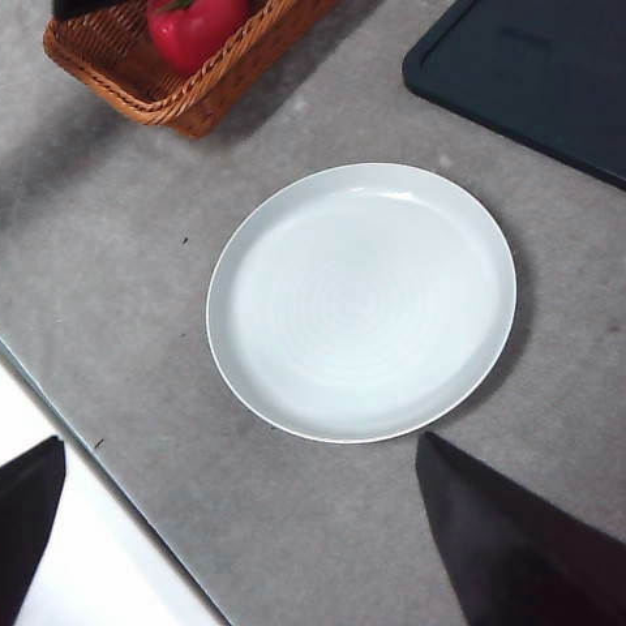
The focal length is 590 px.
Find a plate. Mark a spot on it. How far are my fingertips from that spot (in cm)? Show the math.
Where the fingertips would meet: at (245, 452), depth ≈ 12.3 cm
Plate: at (363, 290), depth ≈ 36.9 cm
Ahead = object depth - fingertip depth = 36.9 - 12.3 = 24.6 cm
Right of the fingertips ≈ 7.6 cm
Down from the fingertips ≈ -4.3 cm
Total distance = sqrt(ahead^2 + right^2 + down^2) = sqrt(24.6^2 + 7.6^2 + (-4.3)^2) = 26.1 cm
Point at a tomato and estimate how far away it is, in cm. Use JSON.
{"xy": [188, 29], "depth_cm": 44.0}
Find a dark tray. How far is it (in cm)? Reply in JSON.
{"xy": [551, 72], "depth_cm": 38.3}
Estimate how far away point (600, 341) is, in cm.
31.4
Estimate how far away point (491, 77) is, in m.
0.397
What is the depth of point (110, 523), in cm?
37.1
